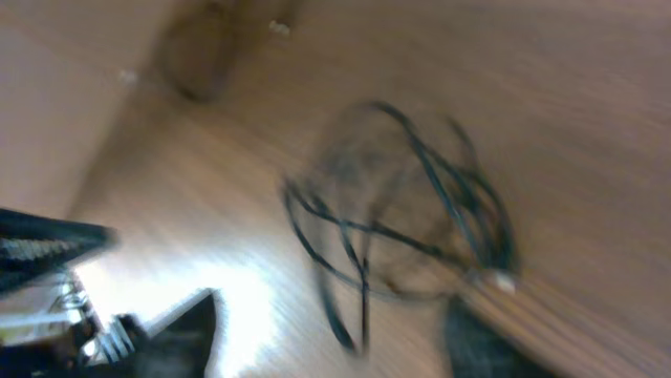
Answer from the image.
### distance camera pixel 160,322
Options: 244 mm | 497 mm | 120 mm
497 mm

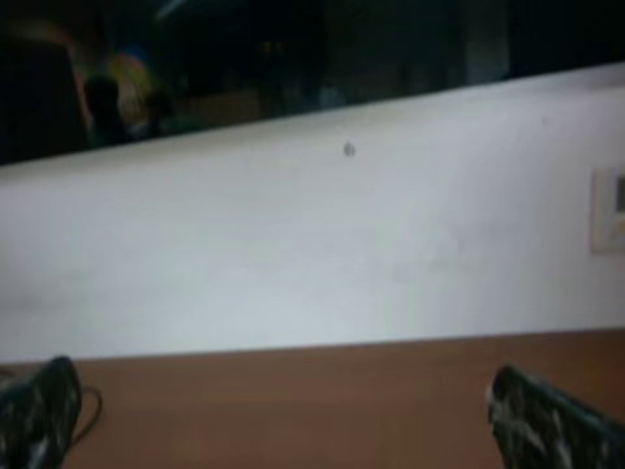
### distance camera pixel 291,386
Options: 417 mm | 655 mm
655 mm

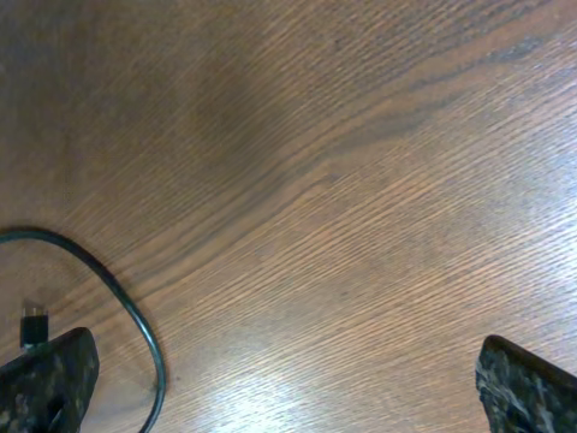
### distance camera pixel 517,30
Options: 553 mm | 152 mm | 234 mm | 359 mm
152 mm

